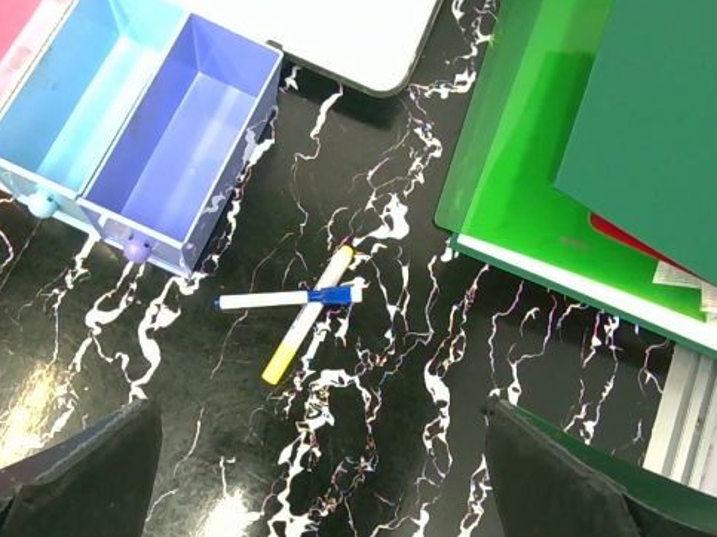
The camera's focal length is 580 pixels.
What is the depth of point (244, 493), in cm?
42.5
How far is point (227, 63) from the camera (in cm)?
45.4
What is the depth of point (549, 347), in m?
0.471
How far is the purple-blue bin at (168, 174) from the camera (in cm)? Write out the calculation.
True span ≈ 18.1 cm
Edge pixels: (126, 254), (237, 34)
Span in pixels = √((237 - 126)² + (254 - 34)²) = 246 px
Depth = focal length · true span / span in pixels = 580 · 18.1 / 246 = 42.7 cm
